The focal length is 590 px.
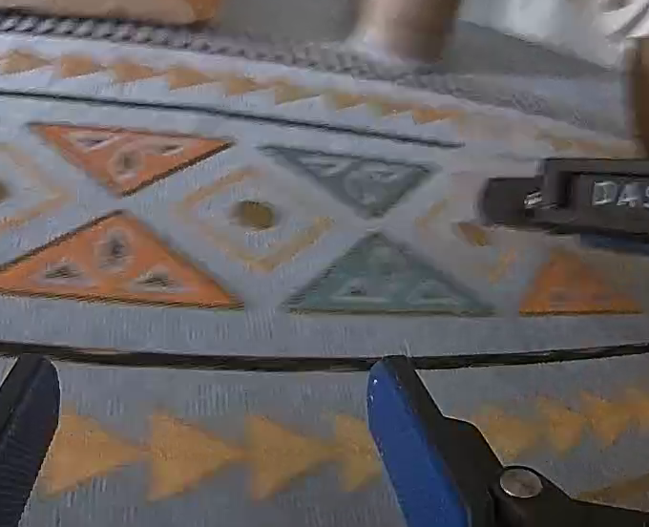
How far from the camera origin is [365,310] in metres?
0.20

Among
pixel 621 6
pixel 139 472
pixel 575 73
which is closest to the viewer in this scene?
pixel 139 472

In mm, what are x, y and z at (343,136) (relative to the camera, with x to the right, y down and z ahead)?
(10, -60, 274)

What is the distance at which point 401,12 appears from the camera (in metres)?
0.33

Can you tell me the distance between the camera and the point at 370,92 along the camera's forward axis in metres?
0.32

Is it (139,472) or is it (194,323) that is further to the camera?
(194,323)

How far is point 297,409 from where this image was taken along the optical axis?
16.8 centimetres

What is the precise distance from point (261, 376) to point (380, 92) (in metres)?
0.20

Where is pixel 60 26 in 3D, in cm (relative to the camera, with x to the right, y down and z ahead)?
(-13.5, -12.5, 26.7)

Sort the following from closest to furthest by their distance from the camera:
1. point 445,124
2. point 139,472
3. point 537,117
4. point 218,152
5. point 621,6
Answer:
point 139,472 → point 218,152 → point 445,124 → point 537,117 → point 621,6

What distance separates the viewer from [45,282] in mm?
165

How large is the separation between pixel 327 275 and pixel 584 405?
11.3 centimetres

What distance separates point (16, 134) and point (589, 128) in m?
0.38

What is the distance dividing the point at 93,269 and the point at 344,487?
0.333 feet

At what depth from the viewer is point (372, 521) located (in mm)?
151

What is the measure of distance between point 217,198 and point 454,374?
0.11 m

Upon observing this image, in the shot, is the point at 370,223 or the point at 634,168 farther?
the point at 370,223

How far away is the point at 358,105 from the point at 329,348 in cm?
15.8

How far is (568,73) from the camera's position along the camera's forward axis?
1.533 ft

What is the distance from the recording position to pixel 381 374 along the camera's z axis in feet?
0.39

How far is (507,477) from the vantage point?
0.08 metres

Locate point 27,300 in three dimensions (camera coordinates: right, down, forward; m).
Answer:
(-0.087, 0.012, 0.158)

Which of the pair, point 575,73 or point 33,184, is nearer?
point 33,184
